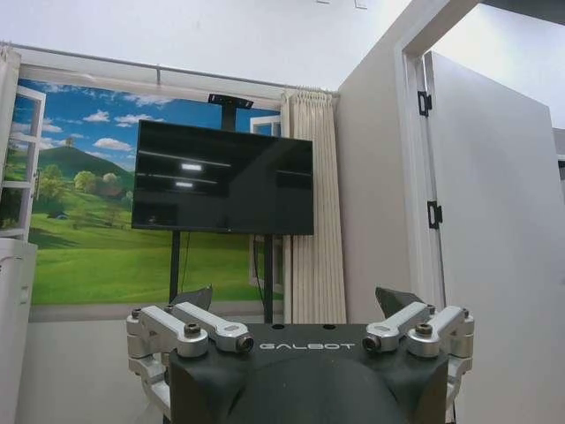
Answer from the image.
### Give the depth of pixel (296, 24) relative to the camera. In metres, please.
That's 2.459 m.

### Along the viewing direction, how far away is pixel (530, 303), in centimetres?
I'd say 170.7 cm.

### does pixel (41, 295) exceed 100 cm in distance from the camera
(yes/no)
Yes

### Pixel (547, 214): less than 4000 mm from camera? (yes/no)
Yes

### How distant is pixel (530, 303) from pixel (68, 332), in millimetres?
I get 2324 mm.

